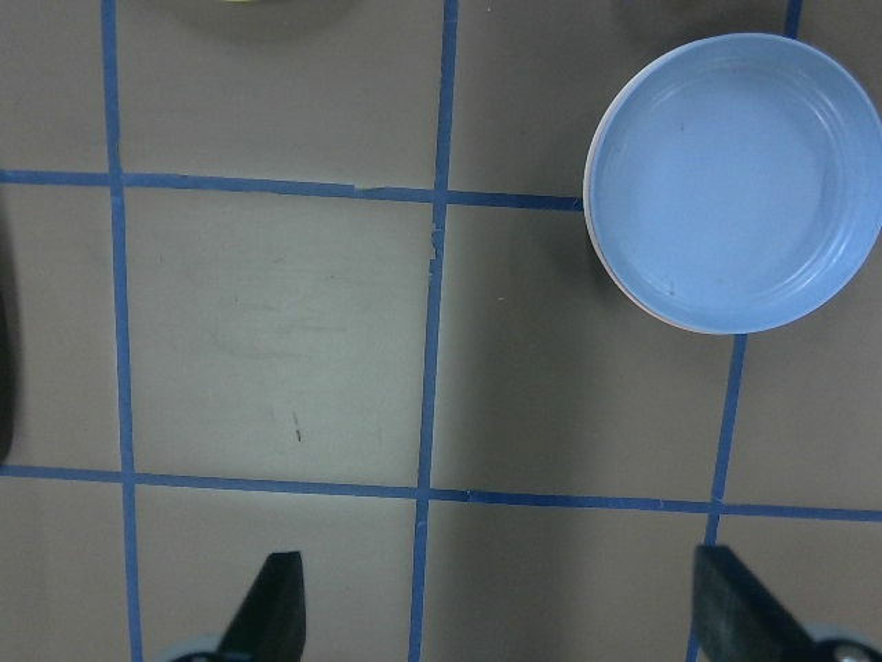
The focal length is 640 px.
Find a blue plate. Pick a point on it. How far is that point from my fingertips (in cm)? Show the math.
Where the fingertips would meet: pixel (494, 562), depth ≈ 16.0 cm
Blue plate: pixel (733, 171), depth ≈ 46.6 cm
Ahead = object depth − fingertip depth = 46.6 − 16.0 = 30.6 cm
Right of the fingertips ≈ 19.8 cm
Down from the fingertips ≈ -17.4 cm
Straight-line distance = √(ahead² + right² + down²) = √(30.6² + 19.8² + (-17.4)²) = 40.4 cm
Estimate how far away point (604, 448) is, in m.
0.520
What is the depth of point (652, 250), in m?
0.473
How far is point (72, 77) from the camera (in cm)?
46.5
